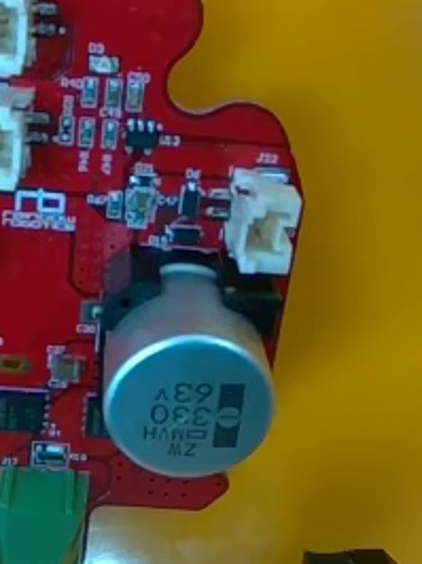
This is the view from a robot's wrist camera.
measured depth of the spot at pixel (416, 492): 115 mm
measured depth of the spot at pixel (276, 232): 81 mm
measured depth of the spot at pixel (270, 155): 84 mm
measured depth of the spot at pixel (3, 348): 92 mm
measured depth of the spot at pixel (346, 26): 93 mm
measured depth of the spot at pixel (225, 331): 76 mm
